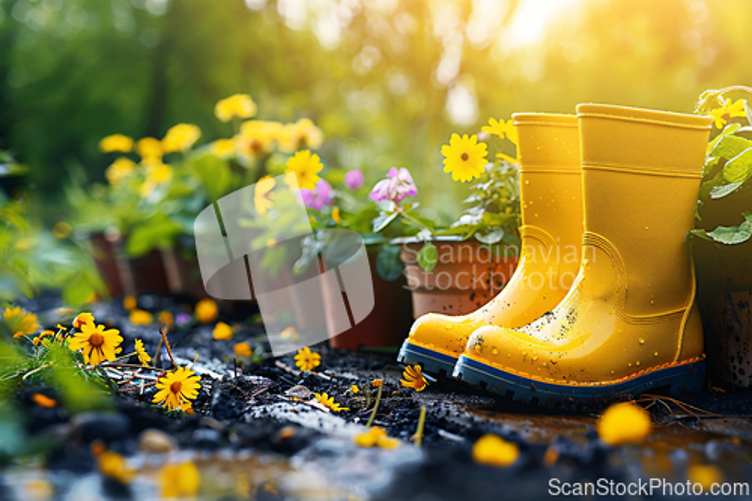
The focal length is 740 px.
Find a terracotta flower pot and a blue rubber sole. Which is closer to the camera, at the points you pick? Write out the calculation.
Terracotta flower pot: at (454, 276), depth ~ 96.6 cm
Blue rubber sole: at (579, 394), depth ~ 76.0 cm
Compare the depths: 76.0 < 96.6
Closer to the camera: blue rubber sole
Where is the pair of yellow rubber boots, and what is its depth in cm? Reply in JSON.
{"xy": [588, 267], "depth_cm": 81.8}
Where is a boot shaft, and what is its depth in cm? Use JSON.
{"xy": [644, 196], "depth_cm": 79.9}
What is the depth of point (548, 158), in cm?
88.8
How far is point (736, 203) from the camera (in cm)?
80.7
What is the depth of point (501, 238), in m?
0.95
